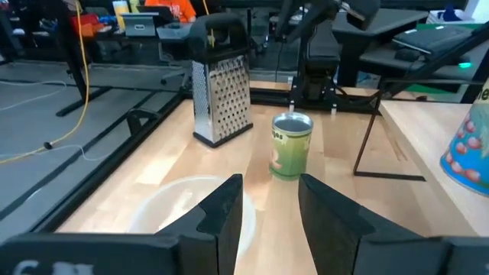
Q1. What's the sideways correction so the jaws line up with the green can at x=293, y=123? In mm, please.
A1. Right by 66 mm.

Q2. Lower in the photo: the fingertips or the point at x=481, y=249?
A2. The point at x=481, y=249.

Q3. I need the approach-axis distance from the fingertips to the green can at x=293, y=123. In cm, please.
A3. 30.4 cm.

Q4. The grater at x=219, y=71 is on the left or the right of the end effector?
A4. Left.

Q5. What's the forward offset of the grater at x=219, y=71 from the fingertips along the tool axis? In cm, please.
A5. 37.9 cm.

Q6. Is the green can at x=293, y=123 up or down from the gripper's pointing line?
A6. Down.

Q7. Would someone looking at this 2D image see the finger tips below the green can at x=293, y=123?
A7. Yes.

